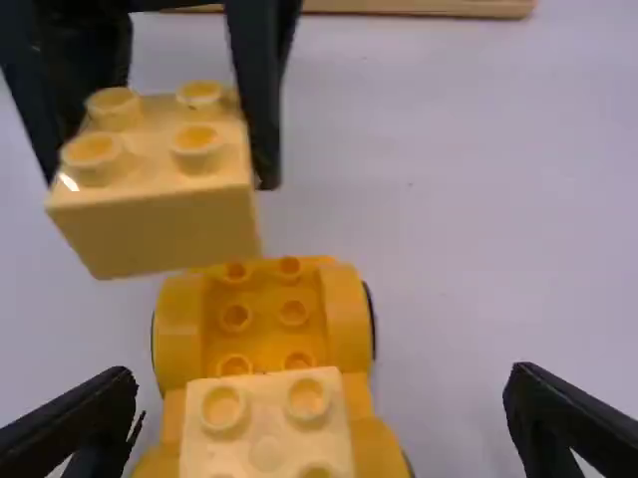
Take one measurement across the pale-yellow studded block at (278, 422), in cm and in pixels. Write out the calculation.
Physical size ≈ 3.2 cm
Edge pixels: (184, 422), (348, 422)
Apparent size = 348 - 184 = 164 px
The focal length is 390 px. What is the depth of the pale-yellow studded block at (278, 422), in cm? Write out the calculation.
Depth = focal length * physical size / apparent size = 390 * 3.2 / 164 = 7.6 cm
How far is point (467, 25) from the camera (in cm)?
35.9
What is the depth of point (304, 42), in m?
0.31
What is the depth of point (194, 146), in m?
0.07
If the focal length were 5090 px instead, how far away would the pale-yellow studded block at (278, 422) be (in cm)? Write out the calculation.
Depth = focal length * physical size / apparent size = 5090 * 3.2 / 164 = 99.3 cm
